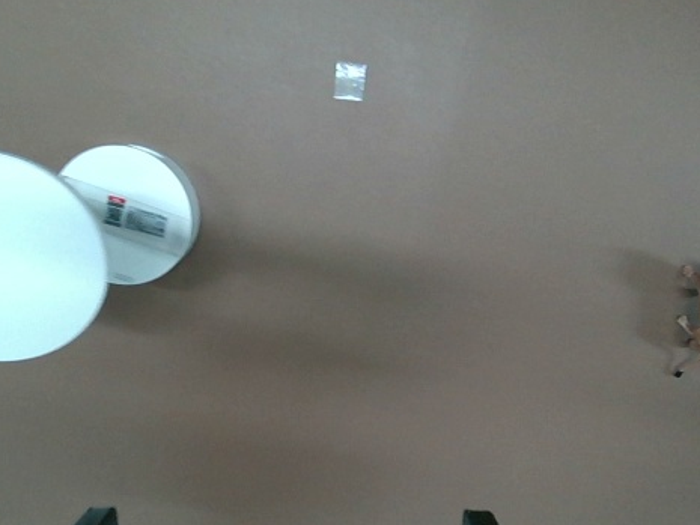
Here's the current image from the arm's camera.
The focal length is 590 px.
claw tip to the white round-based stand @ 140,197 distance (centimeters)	38.5
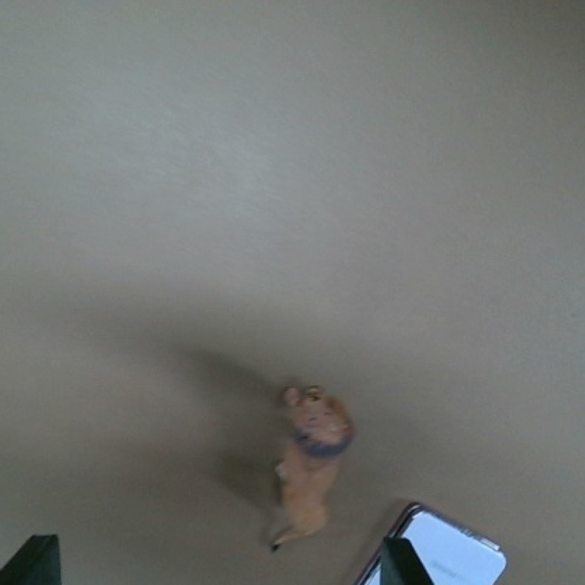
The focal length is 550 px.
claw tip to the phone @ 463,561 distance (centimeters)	27.5
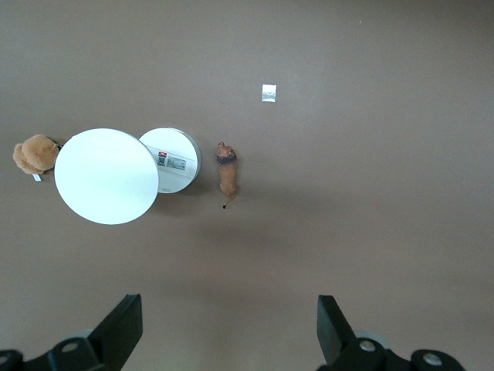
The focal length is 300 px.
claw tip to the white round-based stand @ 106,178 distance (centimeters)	25.8
